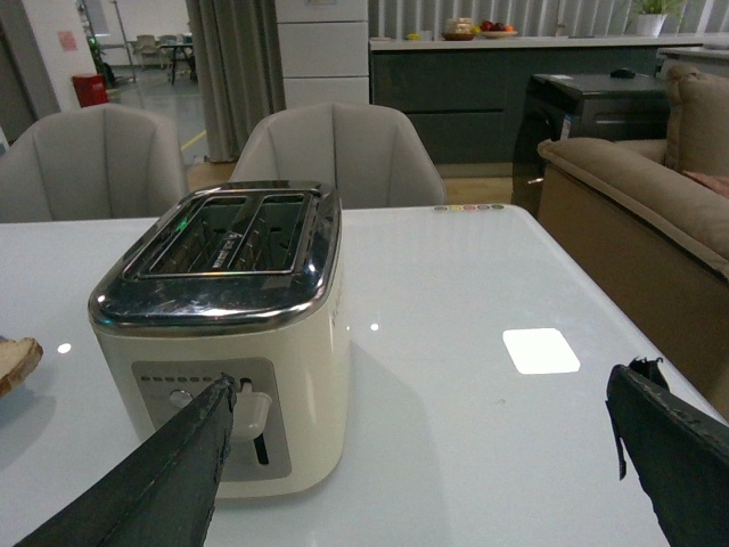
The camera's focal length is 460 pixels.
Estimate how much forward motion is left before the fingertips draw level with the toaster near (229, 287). 16.0 centimetres.
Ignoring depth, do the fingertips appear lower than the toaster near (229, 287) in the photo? Yes.
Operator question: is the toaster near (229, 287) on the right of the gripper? No.
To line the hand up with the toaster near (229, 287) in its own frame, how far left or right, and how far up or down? 9.1 centimetres to the left / 7.3 centimetres down.
